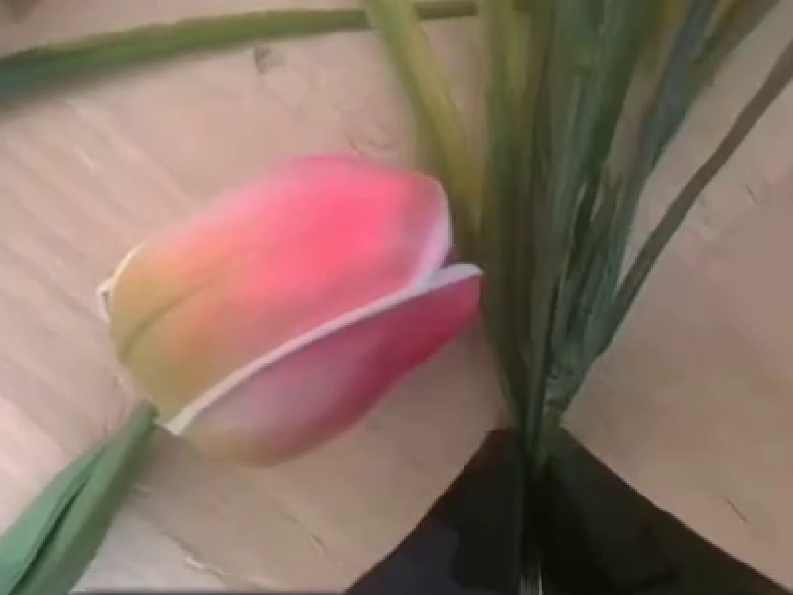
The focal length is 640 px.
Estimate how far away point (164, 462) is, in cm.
10.3
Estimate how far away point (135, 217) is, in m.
0.096
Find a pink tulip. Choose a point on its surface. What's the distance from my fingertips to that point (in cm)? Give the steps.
Where the fingertips would meet: pixel (521, 451), depth ≈ 10.9 cm
Pink tulip: pixel (281, 306), depth ≈ 6.7 cm
Forward = object depth - fingertip depth = 6.7 - 10.9 = -4.2 cm
Right of the fingertips ≈ -2.9 cm
Down from the fingertips ≈ -2.2 cm
Total distance = sqrt(forward^2 + right^2 + down^2) = sqrt((-4.2)^2 + (-2.9)^2 + (-2.2)^2) = 5.6 cm
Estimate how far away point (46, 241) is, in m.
0.096
